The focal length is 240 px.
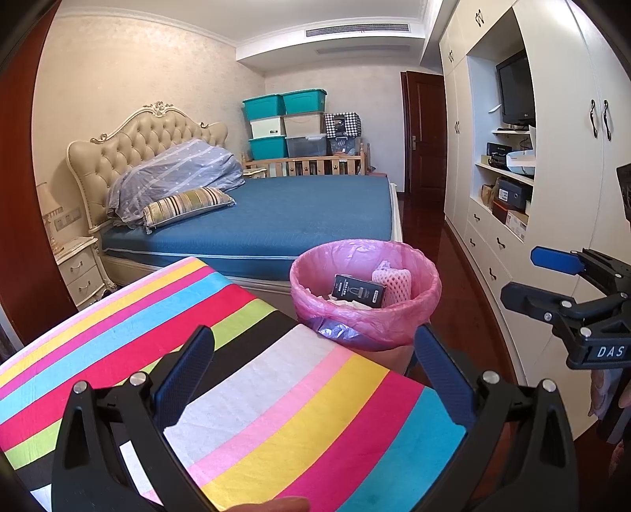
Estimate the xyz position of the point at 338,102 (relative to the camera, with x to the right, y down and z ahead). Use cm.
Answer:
(37.2, -256.5, 336.5)

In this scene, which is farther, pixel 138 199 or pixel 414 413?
pixel 138 199

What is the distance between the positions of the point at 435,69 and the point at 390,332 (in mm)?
4261

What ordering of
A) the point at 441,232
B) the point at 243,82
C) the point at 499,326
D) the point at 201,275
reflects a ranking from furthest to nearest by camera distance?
the point at 243,82 → the point at 441,232 → the point at 499,326 → the point at 201,275

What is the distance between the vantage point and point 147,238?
111.1 cm

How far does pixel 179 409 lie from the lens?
0.066m

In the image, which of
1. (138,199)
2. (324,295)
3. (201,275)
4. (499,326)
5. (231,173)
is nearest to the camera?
(201,275)

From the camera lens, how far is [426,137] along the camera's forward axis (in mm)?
3071

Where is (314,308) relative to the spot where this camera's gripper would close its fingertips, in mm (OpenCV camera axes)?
(-1, 25, 170)

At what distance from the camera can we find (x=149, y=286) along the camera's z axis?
395 mm

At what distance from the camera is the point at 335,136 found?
9.425ft

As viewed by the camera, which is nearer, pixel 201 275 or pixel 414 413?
pixel 414 413

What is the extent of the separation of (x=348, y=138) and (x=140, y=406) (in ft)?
10.760

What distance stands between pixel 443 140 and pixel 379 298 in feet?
12.174

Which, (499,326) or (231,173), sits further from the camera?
(231,173)

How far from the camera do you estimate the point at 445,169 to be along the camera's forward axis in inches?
125.64

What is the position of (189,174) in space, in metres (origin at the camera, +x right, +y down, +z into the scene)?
(-0.967, -0.661, 1.620)

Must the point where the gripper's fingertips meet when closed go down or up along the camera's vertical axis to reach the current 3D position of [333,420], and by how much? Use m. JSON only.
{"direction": "down", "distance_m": 0.109}

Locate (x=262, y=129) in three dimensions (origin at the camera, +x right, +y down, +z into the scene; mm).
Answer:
(-750, -1874, 3074)

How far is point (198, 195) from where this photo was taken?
1.284 metres

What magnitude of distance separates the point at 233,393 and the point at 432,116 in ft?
13.033

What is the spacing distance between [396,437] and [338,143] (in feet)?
10.660

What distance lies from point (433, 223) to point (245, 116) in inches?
120.79

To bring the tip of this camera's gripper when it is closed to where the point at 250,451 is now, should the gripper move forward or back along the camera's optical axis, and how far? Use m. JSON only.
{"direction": "forward", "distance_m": 0.024}

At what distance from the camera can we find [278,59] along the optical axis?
9.374 feet

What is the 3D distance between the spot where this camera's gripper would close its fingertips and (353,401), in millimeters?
126

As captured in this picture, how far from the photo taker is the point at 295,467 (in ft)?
0.469
